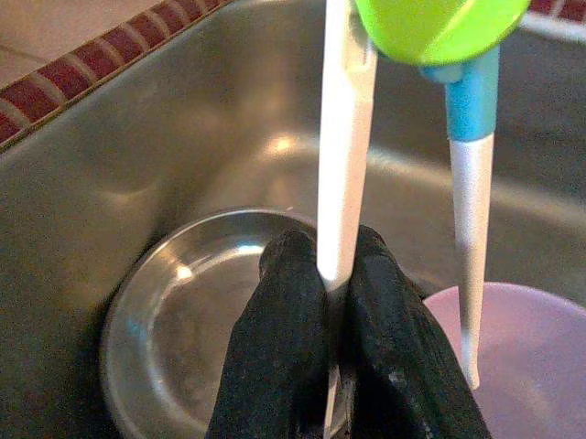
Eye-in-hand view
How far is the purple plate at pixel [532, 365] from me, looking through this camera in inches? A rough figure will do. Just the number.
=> 8
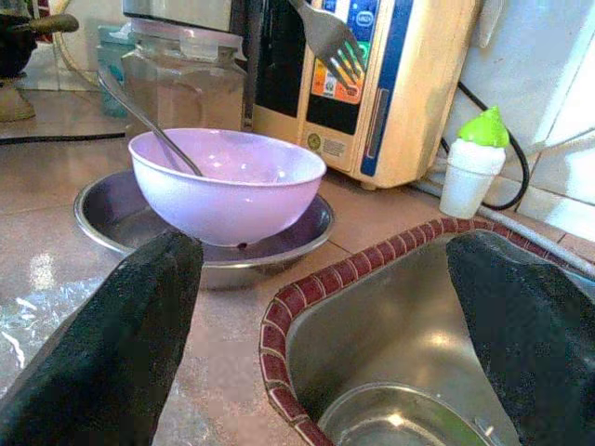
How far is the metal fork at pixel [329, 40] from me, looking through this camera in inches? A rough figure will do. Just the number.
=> 8
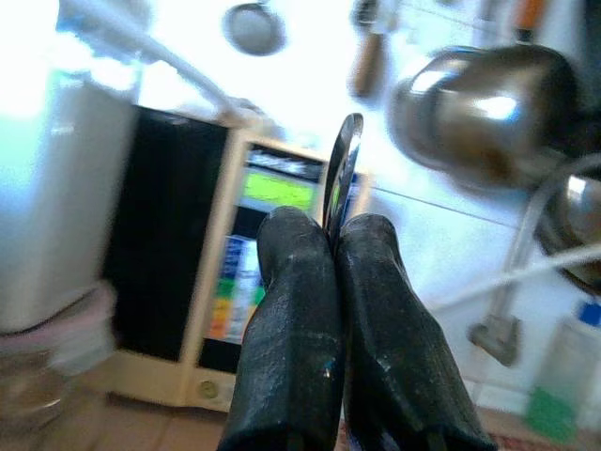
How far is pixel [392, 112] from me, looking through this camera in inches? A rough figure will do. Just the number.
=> 19
